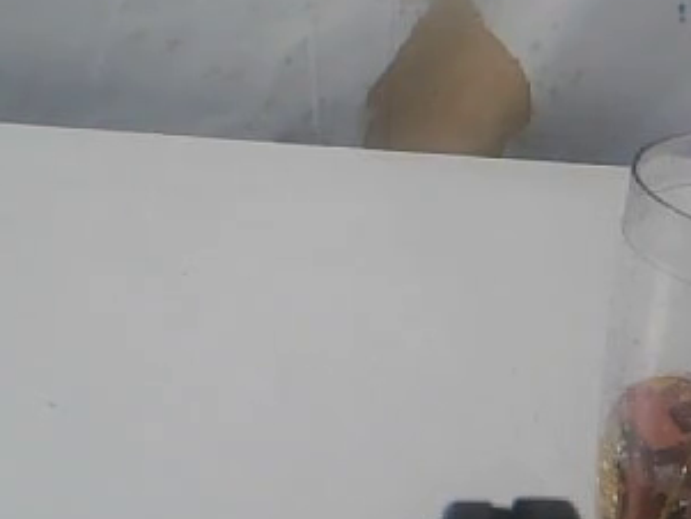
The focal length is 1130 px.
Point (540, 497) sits 42.9cm from the camera.
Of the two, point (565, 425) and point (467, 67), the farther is point (467, 67).
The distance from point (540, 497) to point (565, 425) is 5.1cm.
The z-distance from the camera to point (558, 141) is 77.0cm.
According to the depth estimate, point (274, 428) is 46.8cm from the camera.
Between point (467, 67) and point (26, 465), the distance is 41.7cm.
